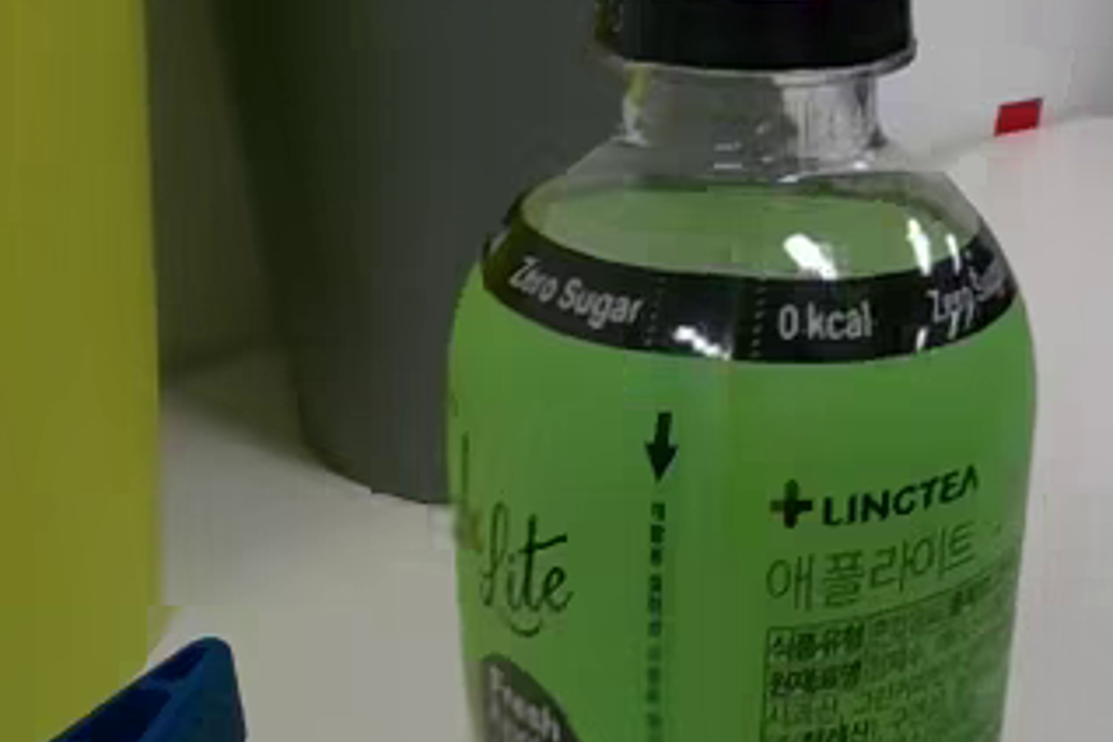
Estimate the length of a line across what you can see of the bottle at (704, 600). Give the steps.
True size ~ 5.7 cm
Endpoints: (463, 600), (1013, 600)
Size in the image = 1013 - 463 = 550 px
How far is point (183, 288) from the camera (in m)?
0.479
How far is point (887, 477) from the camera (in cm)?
12.5
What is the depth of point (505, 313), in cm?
13.2
